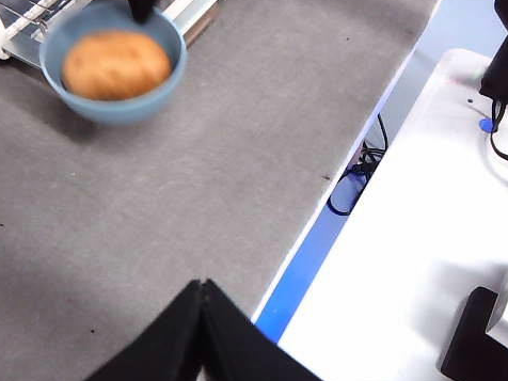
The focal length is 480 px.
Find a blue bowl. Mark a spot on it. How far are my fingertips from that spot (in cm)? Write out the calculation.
Where the fingertips would meet: pixel (204, 314), depth ≈ 12.3 cm
Blue bowl: pixel (106, 15), depth ≈ 47.7 cm
Ahead = object depth - fingertip depth = 47.7 - 12.3 = 35.4 cm
Right of the fingertips ≈ -9.4 cm
Down from the fingertips ≈ -20.9 cm
Straight-line distance = √(ahead² + right² + down²) = √(35.4² + (-9.4)² + (-20.9)²) = 42.2 cm
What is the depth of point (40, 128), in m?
0.533
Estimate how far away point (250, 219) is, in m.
0.472
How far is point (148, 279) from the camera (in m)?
0.446
